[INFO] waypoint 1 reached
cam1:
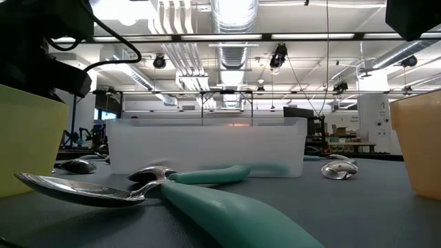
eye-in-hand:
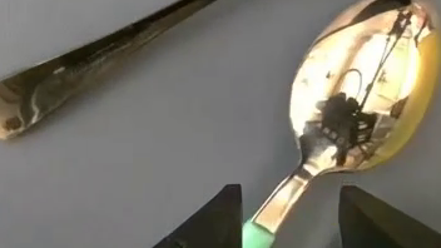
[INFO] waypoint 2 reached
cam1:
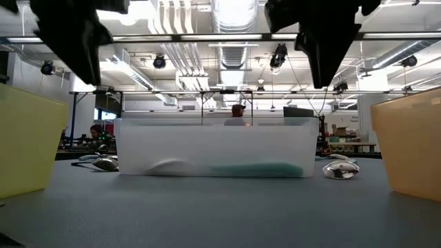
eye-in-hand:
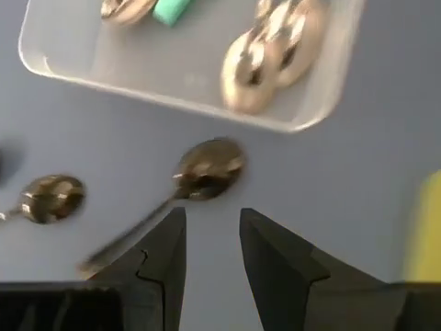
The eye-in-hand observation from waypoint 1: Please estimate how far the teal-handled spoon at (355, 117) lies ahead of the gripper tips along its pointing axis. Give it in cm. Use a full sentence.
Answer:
The axial distance from the jaws to the teal-handled spoon at (355, 117) is 1.6 cm.
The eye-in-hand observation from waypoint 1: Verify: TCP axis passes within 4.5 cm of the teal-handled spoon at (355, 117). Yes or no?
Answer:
yes
